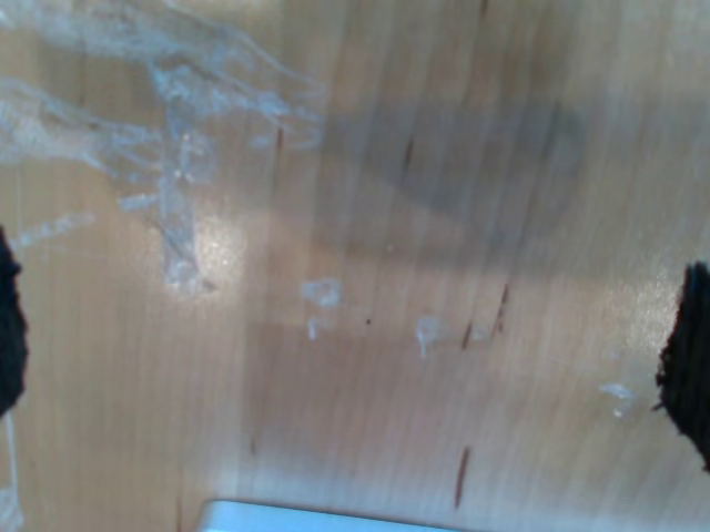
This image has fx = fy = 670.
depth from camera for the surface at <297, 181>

109 millimetres

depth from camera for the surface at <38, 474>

143 millimetres

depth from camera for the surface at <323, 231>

112 millimetres

